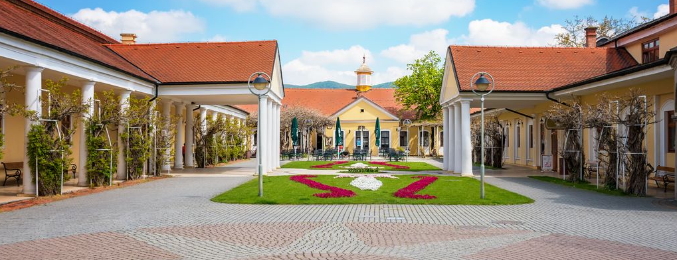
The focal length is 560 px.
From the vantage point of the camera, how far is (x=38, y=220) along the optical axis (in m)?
10.4

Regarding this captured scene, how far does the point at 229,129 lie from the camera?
32414 mm

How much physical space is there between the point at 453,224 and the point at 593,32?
2645 cm

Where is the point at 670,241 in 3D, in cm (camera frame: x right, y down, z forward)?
(485, 164, 800)

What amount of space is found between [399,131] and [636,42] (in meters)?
26.1

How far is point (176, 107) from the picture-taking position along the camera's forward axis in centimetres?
2734

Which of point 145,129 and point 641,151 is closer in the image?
point 641,151

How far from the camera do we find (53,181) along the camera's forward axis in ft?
47.1

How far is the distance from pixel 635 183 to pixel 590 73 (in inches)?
393

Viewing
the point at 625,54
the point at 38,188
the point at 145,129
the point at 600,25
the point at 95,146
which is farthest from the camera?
the point at 600,25

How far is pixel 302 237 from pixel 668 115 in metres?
13.1

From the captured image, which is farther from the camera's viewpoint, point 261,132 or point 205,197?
point 261,132

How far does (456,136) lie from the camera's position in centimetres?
2355

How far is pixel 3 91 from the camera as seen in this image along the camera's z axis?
1231 centimetres

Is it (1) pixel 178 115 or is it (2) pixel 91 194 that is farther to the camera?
(1) pixel 178 115

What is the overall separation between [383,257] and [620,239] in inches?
153

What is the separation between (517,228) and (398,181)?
9674 mm

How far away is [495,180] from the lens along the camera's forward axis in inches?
803

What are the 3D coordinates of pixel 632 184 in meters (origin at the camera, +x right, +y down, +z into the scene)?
(7.84, 1.46, 14.64)

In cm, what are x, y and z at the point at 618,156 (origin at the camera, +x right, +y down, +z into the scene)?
(779, 73, 1529)

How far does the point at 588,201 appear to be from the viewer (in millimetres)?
13206

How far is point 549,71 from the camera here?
23387mm

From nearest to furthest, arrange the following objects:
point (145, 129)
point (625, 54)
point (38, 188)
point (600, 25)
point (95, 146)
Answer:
point (38, 188) → point (95, 146) → point (145, 129) → point (625, 54) → point (600, 25)
